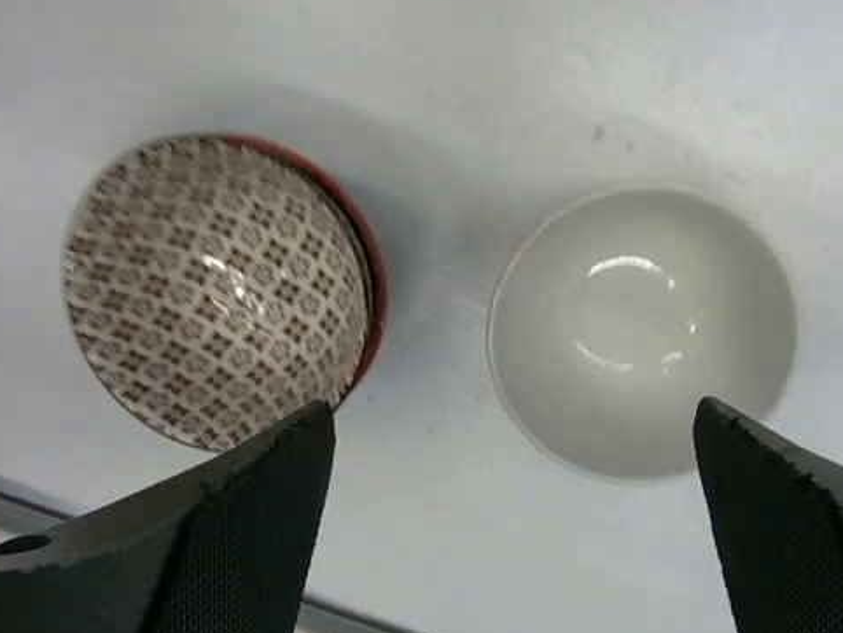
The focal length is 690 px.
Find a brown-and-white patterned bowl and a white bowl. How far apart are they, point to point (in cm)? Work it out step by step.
Brown-and-white patterned bowl: at (224, 280), depth: about 24.4 cm
White bowl: at (644, 303), depth: about 31.1 cm
Difference in the image plane: about 16.1 cm
Depth difference = 31.1 - 24.4 = 6.7 cm
Total distance = sqrt(difference in the image plane^2 + depth difference^2) = sqrt(16.1^2 + 6.7^2) = 17.4 cm
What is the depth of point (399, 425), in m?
0.33
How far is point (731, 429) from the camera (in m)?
0.13
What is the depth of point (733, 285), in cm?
30.7
